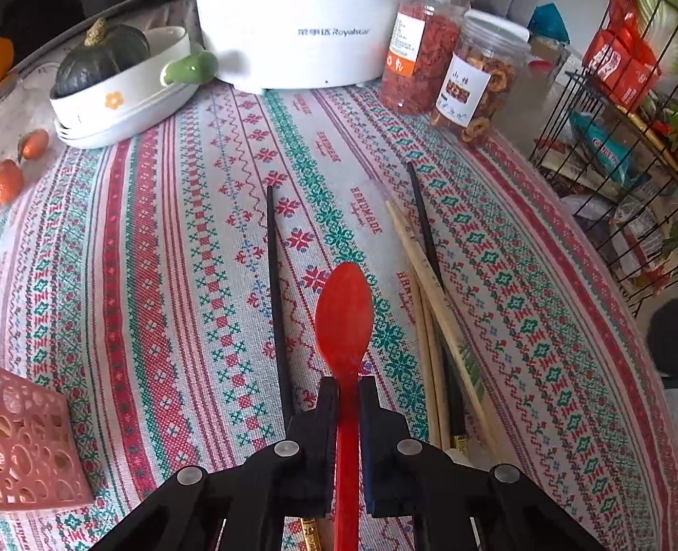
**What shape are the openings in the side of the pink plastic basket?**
Round

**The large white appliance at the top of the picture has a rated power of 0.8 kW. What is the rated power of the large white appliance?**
The large white appliance is rated at 0.8 kW.

**closer one? the red spoon at (344,309) / the surface at (336,244)**
Of the red spoon at (344,309) and the surface at (336,244), nearest the camera position is the red spoon at (344,309).

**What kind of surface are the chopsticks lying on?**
They are lying on a patterned cloth with colourful stripes.

**Determine whether the surface at (329,460) or the black chopstick at (276,299) is closer to the camera.**
Comparing the surface at (329,460) with the black chopstick at (276,299), the nearer to the camera is the surface at (329,460).

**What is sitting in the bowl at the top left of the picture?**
A dark green squash

